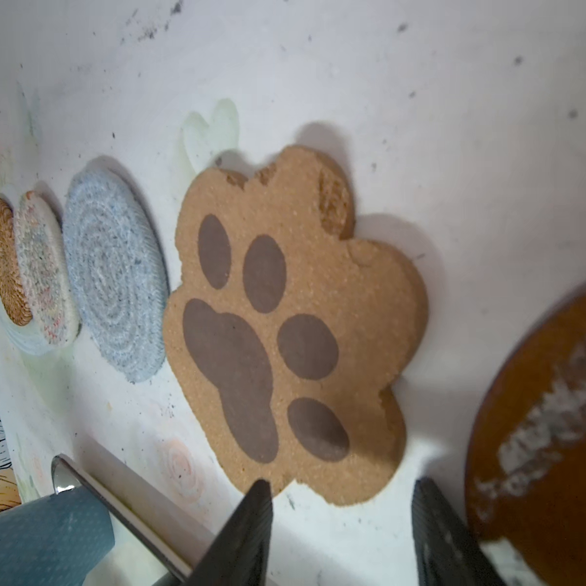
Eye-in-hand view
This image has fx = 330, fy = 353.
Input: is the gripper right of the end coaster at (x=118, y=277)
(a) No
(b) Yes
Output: b
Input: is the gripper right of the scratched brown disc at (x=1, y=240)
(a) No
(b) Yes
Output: b
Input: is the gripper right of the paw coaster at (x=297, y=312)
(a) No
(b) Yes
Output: b
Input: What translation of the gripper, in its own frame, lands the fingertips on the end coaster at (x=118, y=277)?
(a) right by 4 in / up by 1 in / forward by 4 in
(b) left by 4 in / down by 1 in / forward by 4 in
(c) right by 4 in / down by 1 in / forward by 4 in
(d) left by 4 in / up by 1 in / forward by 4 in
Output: d
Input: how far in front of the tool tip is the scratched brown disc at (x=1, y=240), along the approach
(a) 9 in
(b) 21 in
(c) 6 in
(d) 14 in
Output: a
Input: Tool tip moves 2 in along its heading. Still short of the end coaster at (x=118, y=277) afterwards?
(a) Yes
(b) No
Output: a
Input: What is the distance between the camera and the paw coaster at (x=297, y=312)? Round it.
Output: 4 in
